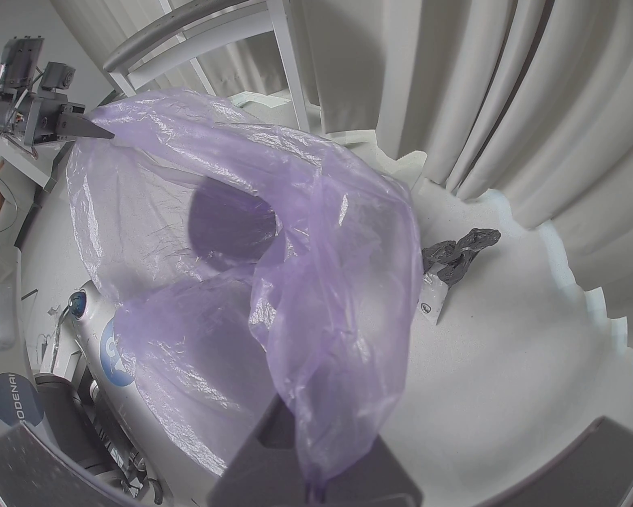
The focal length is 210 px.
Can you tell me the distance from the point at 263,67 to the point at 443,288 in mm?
893

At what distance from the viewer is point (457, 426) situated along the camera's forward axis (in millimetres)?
300

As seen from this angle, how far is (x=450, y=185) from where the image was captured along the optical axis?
0.442 metres

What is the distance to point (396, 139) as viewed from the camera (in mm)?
457

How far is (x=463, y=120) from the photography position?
303 mm

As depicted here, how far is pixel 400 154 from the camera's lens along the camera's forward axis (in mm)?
496

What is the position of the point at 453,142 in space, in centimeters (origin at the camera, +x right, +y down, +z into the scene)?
(28.0, -22.7, 35.6)

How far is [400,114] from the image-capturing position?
15.48 inches

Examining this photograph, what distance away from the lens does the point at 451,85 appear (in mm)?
316

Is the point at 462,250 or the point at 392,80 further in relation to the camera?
the point at 392,80

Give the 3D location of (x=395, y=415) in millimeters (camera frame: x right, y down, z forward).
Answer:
(158, 315, 333)

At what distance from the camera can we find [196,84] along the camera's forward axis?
777 millimetres

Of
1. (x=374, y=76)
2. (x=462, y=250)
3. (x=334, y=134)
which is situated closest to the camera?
(x=462, y=250)

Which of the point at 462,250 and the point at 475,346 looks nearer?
the point at 462,250

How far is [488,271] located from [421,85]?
42.6 cm

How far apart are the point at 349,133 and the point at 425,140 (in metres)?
0.233

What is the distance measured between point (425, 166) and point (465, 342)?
16.42 inches

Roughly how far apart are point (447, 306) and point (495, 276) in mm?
154

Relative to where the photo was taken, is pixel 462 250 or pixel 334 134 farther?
pixel 334 134

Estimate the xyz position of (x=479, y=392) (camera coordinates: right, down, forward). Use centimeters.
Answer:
(34.3, 28.5, 31.9)

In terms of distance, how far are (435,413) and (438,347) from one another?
0.137m

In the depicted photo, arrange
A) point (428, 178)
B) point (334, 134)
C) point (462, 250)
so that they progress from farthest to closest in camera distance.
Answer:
point (334, 134)
point (428, 178)
point (462, 250)

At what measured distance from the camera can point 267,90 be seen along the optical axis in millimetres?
688
